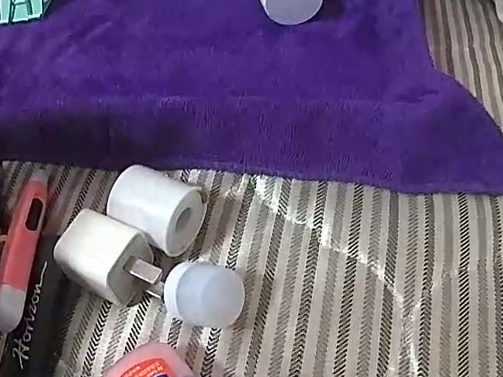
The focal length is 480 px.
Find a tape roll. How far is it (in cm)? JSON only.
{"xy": [156, 206], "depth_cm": 17.5}
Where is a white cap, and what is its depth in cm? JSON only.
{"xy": [204, 293], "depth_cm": 16.1}
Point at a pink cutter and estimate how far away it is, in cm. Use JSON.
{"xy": [20, 249], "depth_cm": 17.7}
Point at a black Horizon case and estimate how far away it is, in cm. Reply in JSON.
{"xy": [32, 334], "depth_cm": 16.6}
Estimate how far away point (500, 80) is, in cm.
25.0
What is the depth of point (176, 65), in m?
0.25
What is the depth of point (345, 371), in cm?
17.1
